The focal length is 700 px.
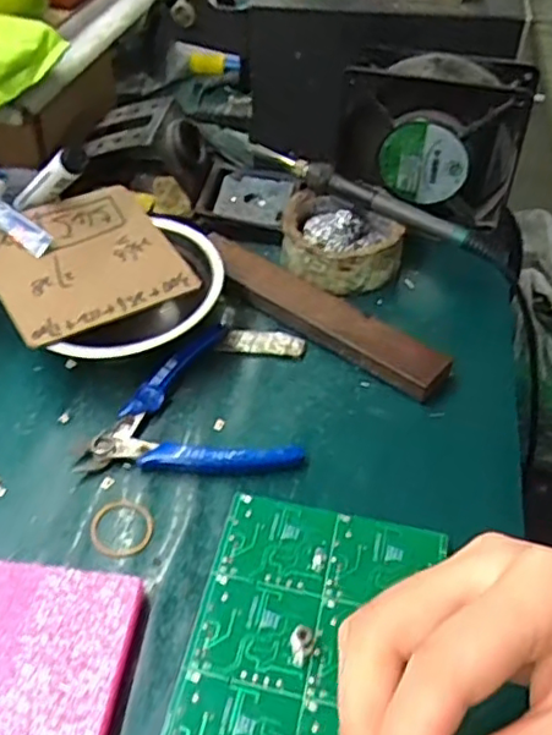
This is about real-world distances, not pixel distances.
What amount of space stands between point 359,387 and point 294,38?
10.02 inches

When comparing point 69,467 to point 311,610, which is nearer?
point 311,610

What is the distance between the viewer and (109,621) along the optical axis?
1.014ft

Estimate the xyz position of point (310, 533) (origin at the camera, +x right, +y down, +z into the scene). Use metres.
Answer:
(0.017, 0.082, 0.344)

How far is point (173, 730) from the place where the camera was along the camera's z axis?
0.930ft

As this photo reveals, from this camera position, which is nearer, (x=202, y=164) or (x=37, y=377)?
(x=37, y=377)

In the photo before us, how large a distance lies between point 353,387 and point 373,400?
0.61 inches

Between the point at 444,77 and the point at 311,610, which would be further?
the point at 444,77

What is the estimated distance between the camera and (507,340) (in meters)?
0.474

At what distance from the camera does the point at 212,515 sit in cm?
36.3

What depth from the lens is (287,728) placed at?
11.18 inches

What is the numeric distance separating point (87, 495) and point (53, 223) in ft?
0.624

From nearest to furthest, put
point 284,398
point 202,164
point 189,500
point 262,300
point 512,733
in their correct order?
point 512,733 < point 189,500 < point 284,398 < point 262,300 < point 202,164

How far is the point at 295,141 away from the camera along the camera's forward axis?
538 mm

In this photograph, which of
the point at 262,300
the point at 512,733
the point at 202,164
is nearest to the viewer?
the point at 512,733

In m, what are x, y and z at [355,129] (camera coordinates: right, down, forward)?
(0.056, -0.168, 0.493)

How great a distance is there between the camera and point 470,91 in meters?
0.438

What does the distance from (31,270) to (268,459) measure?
19.0cm

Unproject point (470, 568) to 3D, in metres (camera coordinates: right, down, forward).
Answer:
(0.059, 0.061, 0.215)

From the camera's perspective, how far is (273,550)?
33.8cm

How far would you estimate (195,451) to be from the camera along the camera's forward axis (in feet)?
1.230

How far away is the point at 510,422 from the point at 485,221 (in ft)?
0.541

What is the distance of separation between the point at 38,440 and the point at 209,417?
0.099 meters
